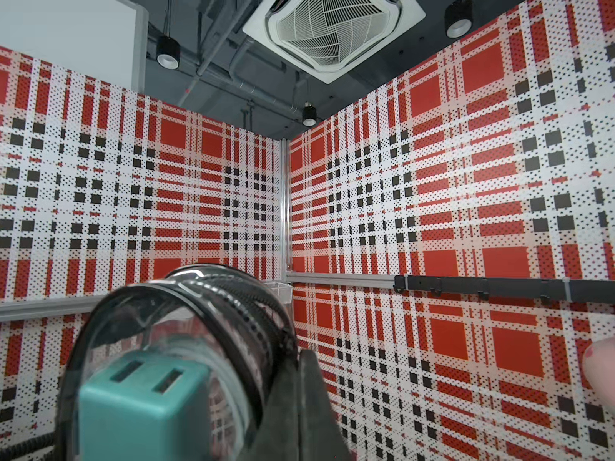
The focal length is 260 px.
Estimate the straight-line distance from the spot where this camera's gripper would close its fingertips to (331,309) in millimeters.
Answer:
742

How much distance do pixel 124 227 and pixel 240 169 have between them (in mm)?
391

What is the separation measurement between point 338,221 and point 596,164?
1.717 feet

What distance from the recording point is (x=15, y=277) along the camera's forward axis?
50.7 centimetres

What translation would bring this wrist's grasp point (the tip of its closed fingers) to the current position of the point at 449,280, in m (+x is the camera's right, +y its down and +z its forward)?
(0.285, 0.043, 0.432)

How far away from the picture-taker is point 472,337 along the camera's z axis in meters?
0.541

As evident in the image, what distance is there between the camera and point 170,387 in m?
0.077

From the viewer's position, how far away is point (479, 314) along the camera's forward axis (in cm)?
53.0

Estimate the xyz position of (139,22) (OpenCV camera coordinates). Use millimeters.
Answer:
(-507, -583, 743)

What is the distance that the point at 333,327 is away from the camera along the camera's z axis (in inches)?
31.70

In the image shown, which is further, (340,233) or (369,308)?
(340,233)

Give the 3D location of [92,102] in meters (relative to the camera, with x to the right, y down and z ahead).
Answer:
(-0.540, -0.299, 0.617)

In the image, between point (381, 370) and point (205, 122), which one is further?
point (205, 122)

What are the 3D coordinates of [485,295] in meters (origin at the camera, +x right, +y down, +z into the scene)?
(0.345, 0.117, 0.522)

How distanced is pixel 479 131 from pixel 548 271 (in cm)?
26.9

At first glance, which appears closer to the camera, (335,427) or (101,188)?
(335,427)

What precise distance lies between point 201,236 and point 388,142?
59.0 centimetres

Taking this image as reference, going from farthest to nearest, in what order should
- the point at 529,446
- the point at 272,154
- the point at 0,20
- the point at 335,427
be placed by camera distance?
the point at 272,154
the point at 0,20
the point at 529,446
the point at 335,427

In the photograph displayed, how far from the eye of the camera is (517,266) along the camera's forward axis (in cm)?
48.6

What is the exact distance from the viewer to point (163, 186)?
711mm

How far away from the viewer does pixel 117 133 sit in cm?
64.6

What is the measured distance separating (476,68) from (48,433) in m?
1.132

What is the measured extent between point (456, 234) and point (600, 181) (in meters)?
0.213

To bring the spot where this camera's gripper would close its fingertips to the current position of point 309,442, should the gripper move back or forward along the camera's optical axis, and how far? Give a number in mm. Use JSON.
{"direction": "back", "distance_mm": 33}

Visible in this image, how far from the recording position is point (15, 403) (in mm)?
493

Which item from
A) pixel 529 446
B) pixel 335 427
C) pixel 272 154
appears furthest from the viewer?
pixel 272 154

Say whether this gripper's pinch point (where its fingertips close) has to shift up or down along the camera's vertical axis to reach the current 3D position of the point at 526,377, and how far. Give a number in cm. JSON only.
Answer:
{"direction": "down", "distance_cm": 19.4}
